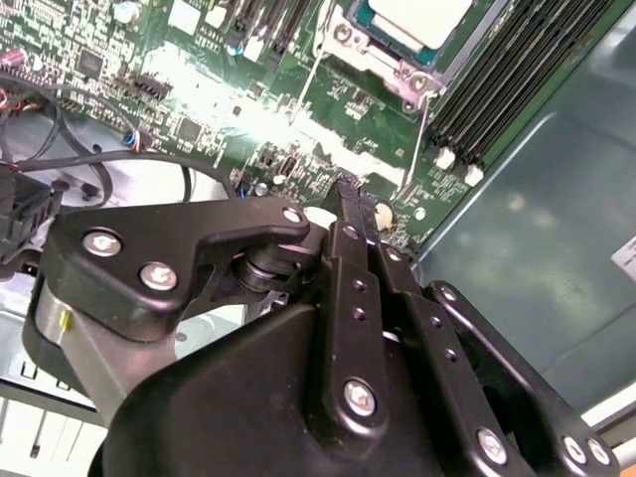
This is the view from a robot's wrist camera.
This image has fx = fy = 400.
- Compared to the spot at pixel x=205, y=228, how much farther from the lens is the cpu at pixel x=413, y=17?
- 9.5 cm
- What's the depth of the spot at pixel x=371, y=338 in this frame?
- 7.8 cm
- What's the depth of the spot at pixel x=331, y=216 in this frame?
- 14.2 cm
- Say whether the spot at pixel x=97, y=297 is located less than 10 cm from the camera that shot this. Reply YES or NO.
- YES
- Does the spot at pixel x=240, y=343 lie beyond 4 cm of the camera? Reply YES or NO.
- YES
